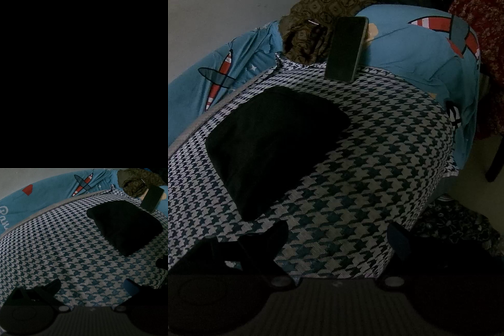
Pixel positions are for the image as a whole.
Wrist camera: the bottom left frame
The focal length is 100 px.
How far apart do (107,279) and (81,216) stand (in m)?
0.254

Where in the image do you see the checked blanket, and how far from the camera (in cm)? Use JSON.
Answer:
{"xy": [67, 250], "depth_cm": 26.2}

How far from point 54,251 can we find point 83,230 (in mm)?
109

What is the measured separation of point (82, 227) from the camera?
31.3cm

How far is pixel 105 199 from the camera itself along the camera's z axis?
436 mm

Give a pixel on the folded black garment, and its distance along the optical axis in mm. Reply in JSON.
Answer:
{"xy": [125, 225], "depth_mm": 253}

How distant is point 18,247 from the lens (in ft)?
0.966

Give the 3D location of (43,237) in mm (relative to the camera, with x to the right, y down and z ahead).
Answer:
(-135, -50, 307)

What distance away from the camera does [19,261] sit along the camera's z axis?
25.9 cm

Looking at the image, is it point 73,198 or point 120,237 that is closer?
point 120,237

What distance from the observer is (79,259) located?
0.239 meters

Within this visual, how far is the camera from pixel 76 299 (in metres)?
0.180

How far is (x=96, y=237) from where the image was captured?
0.279 m

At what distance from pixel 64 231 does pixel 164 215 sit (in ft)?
1.525

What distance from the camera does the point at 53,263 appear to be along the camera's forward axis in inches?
9.46

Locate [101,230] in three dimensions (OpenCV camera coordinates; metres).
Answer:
(0.048, -0.059, 0.270)

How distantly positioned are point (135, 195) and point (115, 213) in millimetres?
259

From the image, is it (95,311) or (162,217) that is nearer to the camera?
(95,311)

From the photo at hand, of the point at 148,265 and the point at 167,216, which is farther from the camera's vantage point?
the point at 167,216

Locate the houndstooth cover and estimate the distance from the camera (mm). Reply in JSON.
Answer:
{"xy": [51, 245], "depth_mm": 281}
